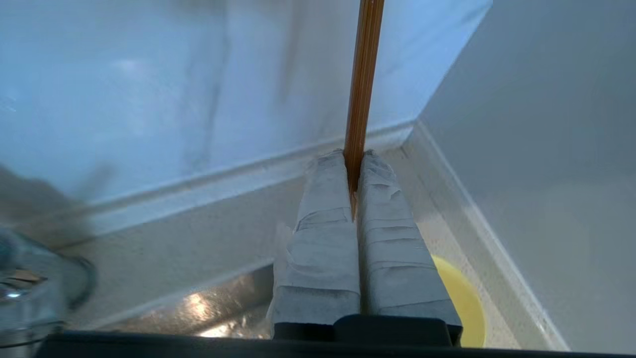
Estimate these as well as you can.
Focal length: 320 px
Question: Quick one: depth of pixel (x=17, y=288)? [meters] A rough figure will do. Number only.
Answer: 0.21

